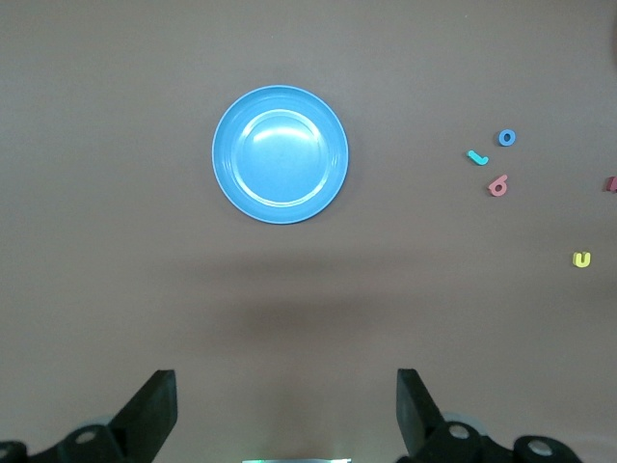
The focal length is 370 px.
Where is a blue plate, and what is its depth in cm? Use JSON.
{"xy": [280, 145], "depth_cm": 56.0}
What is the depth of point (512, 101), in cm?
55.7
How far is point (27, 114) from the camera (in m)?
0.549
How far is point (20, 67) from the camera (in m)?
0.538
